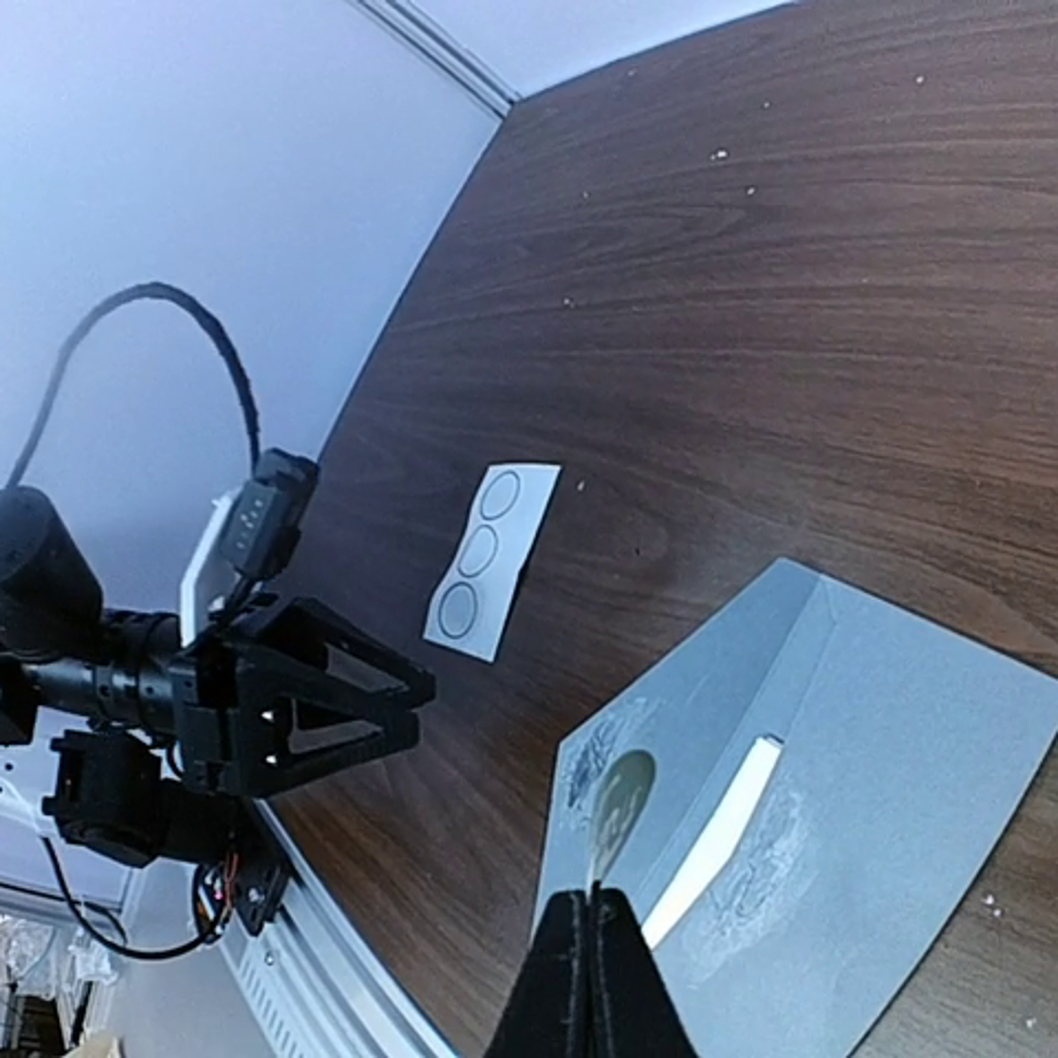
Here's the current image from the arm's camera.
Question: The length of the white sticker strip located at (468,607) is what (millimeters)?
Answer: It's 114mm long.

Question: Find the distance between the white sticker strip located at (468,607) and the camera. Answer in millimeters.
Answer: Roughly 420mm.

